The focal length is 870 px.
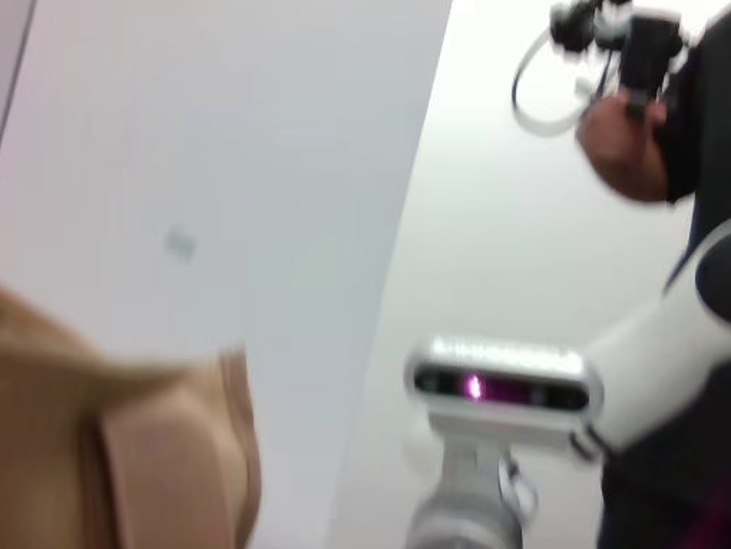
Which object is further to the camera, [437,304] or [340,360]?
[437,304]

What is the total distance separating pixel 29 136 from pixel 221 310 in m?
0.237

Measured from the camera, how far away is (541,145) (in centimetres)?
178.5

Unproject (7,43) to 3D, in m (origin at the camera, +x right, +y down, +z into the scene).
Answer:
(-0.309, -0.200, 0.749)

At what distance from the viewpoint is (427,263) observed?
5.850ft

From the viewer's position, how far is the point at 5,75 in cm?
75.6

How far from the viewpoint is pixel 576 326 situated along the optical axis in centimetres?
180.1

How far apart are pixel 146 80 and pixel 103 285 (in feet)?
0.638

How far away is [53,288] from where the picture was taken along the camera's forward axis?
0.804 metres

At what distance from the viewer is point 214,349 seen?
812 mm

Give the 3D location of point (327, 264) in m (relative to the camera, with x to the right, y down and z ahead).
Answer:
(-0.036, -0.009, 0.819)

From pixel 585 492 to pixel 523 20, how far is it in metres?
0.955

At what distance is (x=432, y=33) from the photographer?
0.807 m

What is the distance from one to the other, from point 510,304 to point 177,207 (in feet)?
3.597

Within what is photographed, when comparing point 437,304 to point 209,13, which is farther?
point 437,304

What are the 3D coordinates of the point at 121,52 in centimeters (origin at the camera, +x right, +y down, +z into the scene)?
(-22.5, -20.5, 79.7)

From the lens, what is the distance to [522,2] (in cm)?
175.8

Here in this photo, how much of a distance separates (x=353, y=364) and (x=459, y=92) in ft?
3.498

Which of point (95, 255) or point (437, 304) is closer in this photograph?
point (95, 255)

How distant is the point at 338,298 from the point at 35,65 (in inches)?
13.79

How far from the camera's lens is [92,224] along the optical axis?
0.806 m
